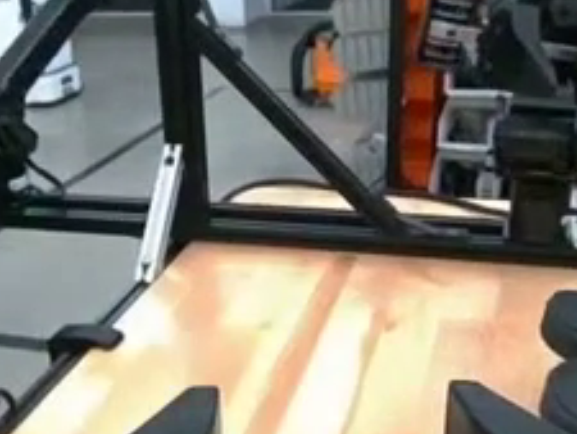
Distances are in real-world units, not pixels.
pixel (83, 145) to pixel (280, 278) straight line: 151.2 inches
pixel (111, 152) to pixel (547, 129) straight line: 144.2 inches
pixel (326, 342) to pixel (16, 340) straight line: 78.5 inches
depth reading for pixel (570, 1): 23.3 inches
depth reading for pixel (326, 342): 27.0 inches
